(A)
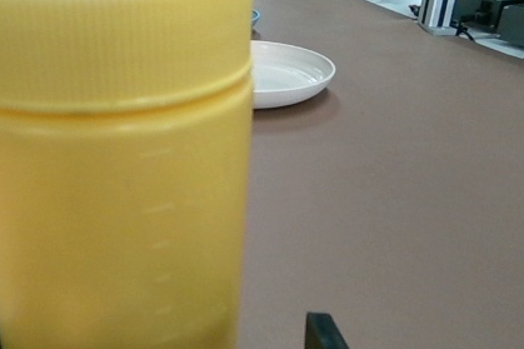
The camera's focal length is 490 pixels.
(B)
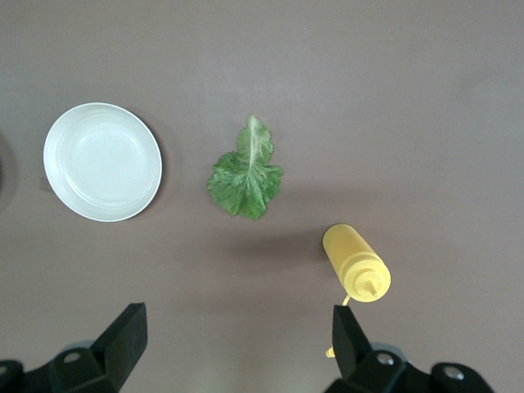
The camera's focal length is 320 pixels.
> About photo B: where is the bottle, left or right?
right
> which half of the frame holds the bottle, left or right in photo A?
left
